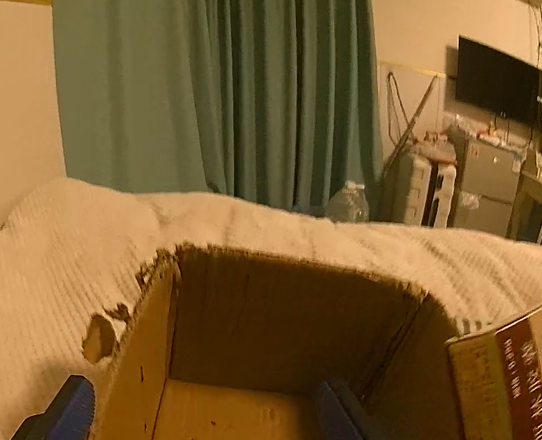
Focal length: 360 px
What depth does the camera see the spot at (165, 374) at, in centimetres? around 27.5 cm
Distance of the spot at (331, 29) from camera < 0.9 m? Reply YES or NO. NO
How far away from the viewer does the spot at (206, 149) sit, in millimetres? around 1893 mm
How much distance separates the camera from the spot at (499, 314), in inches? around 15.6 in
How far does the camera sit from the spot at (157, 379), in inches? around 9.7 in
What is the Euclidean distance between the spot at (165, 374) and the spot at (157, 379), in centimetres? around 3.1 cm
